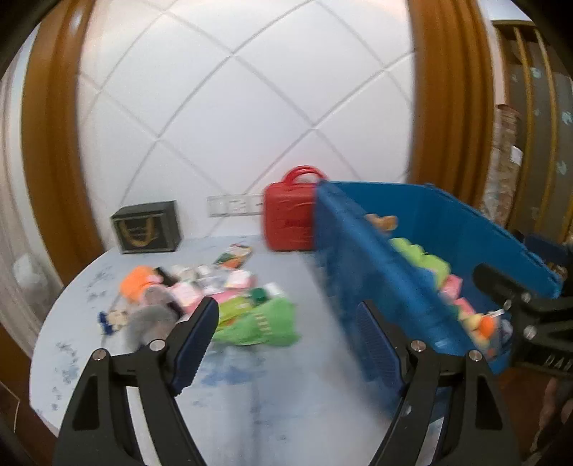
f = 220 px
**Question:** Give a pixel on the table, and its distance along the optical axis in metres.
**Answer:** (269, 387), 0.372 m

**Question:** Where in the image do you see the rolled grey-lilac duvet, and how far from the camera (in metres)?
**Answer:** This photo doesn't show any rolled grey-lilac duvet.

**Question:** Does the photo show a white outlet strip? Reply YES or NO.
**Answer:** YES

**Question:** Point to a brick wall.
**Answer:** I don't see a brick wall.

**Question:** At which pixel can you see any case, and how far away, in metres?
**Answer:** (288, 219), 0.723 m

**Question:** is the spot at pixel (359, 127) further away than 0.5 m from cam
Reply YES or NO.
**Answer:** YES

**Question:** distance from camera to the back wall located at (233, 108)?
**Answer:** roughly 0.661 m

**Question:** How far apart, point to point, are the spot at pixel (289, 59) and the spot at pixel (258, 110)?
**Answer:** roughly 0.233 m

